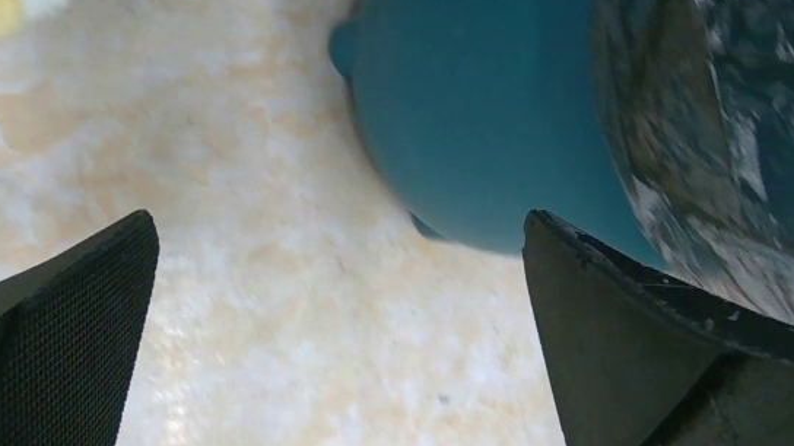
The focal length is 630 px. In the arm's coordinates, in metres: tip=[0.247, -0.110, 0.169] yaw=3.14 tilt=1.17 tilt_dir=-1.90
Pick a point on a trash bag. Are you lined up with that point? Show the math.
Trash bag: at (769, 25)
Spot straight below the gripper: (116, 244)
Offset right in the picture ≈ 0.081 m
Offset up in the picture ≈ 0.049 m
Picture right, in the arm's axes = (cos(yaw), sin(yaw)) = (cos(3.14), sin(3.14)) = (-1.000, 0.002)
Picture up, in the arm's axes = (-sin(yaw), cos(yaw)) = (-0.002, -1.000)
Move = offset right * picture right + offset up * picture up = 0.081 * (-1.000, 0.002) + 0.049 * (-0.002, -1.000) = (-0.081, -0.049) m
Target = tip + move = (0.247, -0.110) + (-0.081, -0.049) = (0.166, -0.159) m
Length of the move = sqrt((-0.081)^2 + (-0.049)^2) = 0.095 m
Lined up (within 0.02 m)? 0.095 >= 0.02, so no
